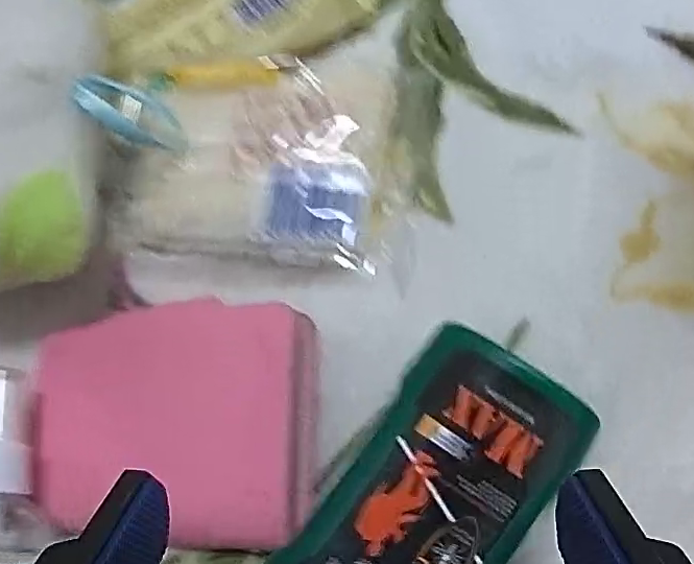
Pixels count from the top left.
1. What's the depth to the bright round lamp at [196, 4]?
I don't see the bright round lamp anywhere in the frame.
